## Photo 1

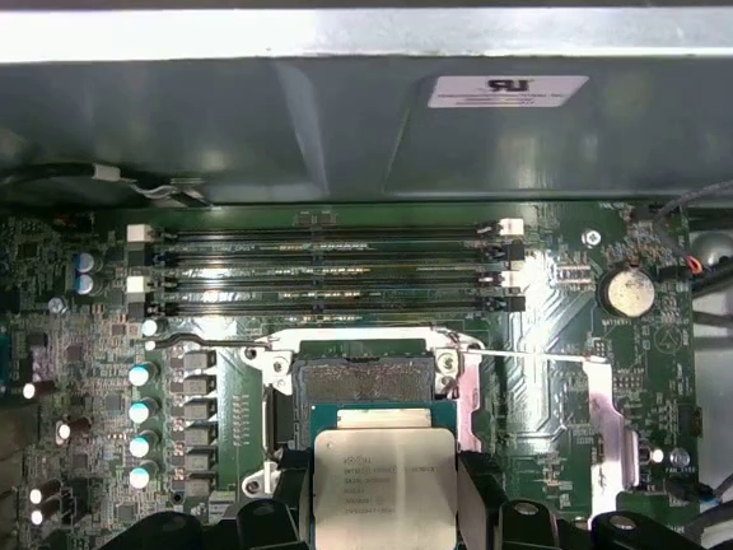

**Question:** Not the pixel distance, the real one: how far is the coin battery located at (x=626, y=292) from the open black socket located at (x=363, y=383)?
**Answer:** About 11.7cm

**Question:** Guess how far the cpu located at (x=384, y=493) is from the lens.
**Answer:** About 15.1cm

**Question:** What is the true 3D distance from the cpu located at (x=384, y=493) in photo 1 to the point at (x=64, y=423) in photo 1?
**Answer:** About 14.0cm

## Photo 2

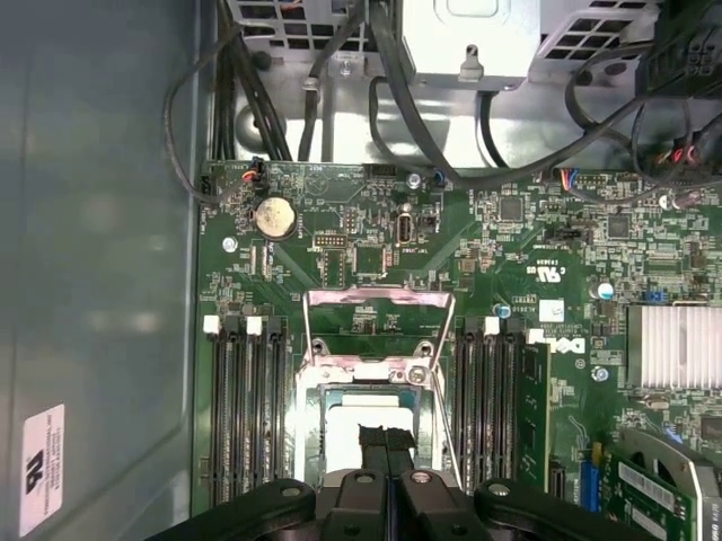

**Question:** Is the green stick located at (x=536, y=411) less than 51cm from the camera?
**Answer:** Yes

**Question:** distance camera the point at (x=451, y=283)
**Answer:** About 23.7cm

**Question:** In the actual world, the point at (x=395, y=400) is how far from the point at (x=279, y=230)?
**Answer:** About 10.5cm

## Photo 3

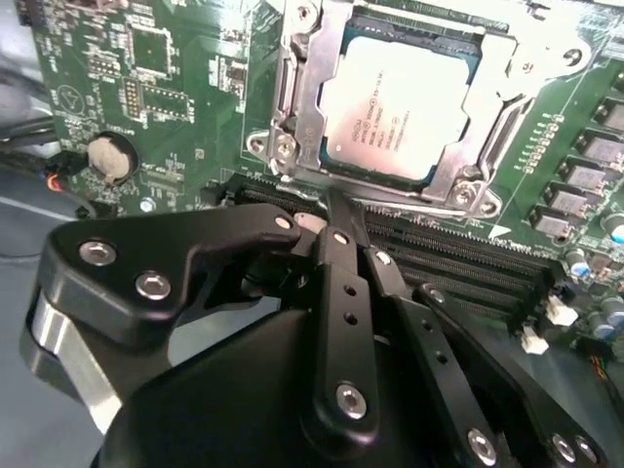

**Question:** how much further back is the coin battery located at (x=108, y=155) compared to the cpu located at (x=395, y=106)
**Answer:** About 4.2cm

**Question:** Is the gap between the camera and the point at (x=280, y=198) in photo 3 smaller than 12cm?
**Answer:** No

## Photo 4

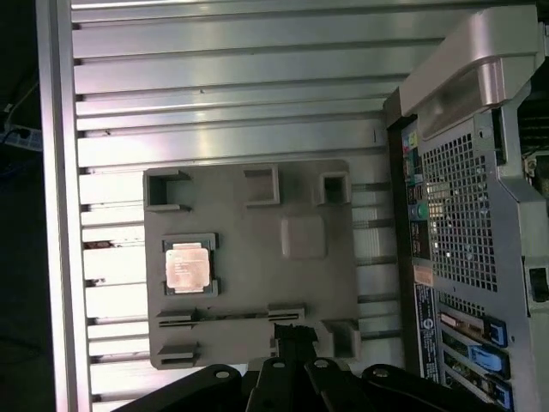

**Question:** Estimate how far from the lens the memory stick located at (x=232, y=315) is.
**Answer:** About 35.2cm

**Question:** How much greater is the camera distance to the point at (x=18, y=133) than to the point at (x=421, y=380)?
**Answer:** About 104.1cm

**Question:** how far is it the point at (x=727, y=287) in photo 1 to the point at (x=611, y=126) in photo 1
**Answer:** About 15.1cm

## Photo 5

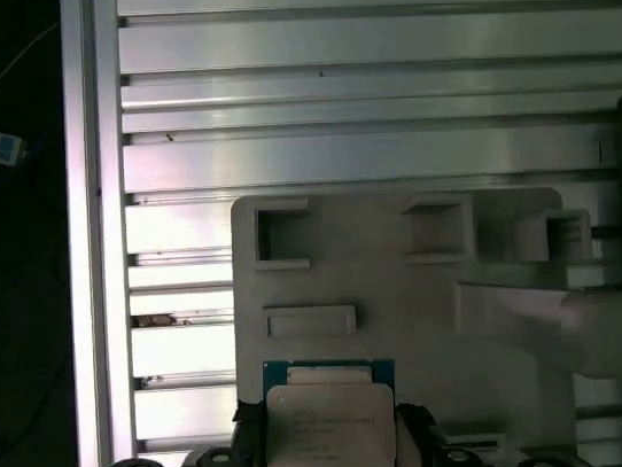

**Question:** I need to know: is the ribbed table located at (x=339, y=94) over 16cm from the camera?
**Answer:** Yes

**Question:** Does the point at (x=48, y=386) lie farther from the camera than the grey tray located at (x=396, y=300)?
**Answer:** Yes

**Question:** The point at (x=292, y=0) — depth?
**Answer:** About 30.9cm

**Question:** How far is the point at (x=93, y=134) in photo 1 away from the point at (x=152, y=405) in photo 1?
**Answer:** About 11.9cm

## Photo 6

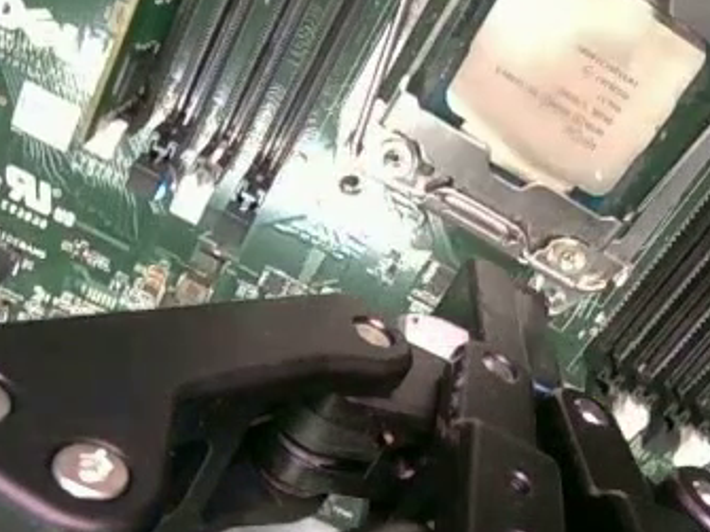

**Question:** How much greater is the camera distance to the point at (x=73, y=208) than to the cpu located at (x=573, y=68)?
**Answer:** About 3.5cm

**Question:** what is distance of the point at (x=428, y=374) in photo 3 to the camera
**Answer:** About 8.0cm

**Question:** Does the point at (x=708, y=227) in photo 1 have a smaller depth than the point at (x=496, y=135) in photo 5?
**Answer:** Yes

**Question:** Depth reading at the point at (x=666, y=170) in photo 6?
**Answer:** About 18.6cm

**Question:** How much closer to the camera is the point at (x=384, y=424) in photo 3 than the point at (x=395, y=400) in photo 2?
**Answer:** 15.7cm

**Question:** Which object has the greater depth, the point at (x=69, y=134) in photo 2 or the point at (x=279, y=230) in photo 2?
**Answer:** The point at (x=279, y=230) in photo 2

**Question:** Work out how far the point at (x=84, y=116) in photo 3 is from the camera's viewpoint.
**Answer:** About 17.0cm

